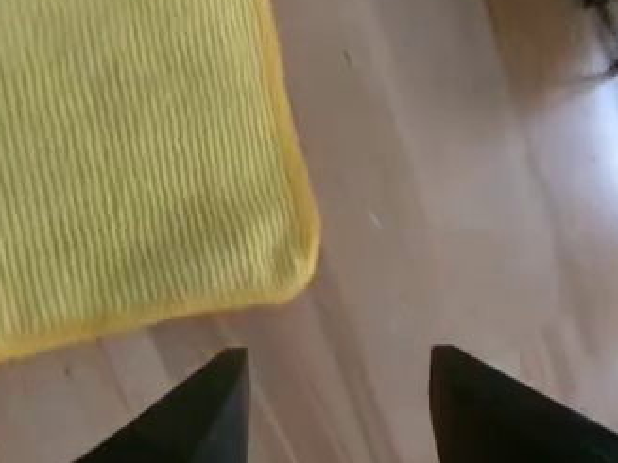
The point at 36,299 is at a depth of 0.140 metres.
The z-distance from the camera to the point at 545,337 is 0.207 metres.
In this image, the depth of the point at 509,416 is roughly 0.076 metres.
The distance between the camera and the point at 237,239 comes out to 0.161 metres.
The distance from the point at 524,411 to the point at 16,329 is 0.113 metres.
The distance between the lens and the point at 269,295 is 0.164 metres.
